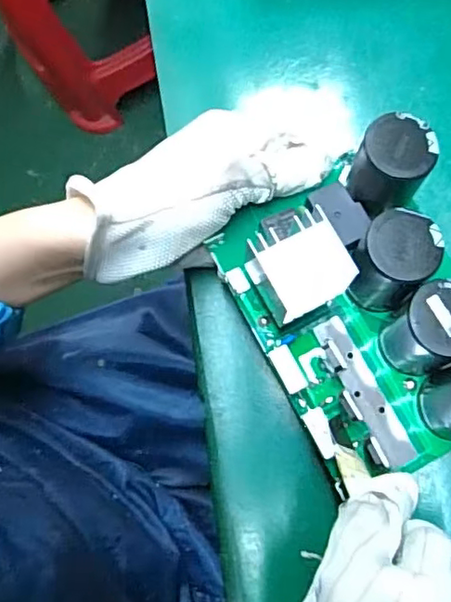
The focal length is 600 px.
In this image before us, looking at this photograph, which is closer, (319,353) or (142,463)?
(319,353)

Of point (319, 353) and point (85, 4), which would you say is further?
point (85, 4)

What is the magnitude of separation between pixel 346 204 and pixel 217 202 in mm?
64

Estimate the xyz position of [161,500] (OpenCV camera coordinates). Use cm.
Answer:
(-4.3, 13.8, 42.2)

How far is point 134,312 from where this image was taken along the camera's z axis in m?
0.468

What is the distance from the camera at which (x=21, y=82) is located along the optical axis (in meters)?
1.267

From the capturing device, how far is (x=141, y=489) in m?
0.420

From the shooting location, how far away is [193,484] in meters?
0.438

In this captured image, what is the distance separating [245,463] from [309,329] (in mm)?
84

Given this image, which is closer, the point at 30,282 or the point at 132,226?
the point at 132,226

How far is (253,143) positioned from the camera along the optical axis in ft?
0.973

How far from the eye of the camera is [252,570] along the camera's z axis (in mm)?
311

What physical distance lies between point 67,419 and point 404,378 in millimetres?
251

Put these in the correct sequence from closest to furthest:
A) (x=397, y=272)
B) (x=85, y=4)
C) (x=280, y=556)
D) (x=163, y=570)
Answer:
(x=397, y=272) → (x=280, y=556) → (x=163, y=570) → (x=85, y=4)

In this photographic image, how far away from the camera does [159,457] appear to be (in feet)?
1.419

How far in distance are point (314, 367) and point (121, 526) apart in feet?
0.625

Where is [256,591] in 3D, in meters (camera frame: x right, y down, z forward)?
(0.016, 0.148, 0.307)

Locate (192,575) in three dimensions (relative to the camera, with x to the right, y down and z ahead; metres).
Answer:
(-0.022, 0.185, 0.408)

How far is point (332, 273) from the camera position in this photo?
0.904ft

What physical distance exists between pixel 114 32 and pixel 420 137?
3.708 feet

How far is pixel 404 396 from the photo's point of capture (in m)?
0.289

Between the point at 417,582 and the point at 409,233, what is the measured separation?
0.448 feet

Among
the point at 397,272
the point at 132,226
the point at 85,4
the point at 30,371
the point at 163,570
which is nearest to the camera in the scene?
the point at 397,272
